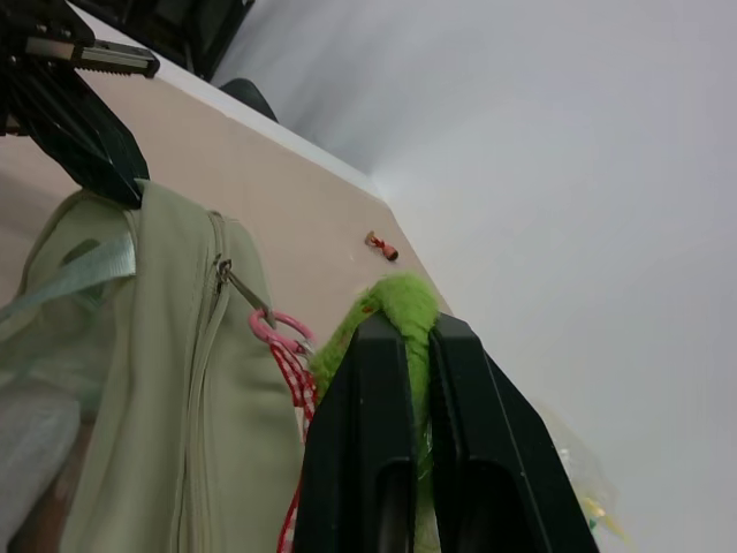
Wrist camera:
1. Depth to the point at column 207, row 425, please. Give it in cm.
15.1
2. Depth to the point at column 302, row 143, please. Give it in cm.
87.4
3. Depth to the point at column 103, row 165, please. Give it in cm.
18.0
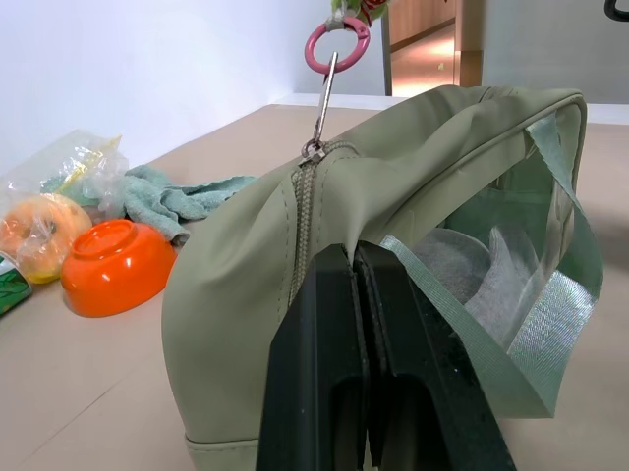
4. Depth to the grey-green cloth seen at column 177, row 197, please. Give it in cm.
44.2
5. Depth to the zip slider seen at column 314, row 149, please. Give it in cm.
12.8
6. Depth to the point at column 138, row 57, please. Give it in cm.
60.5
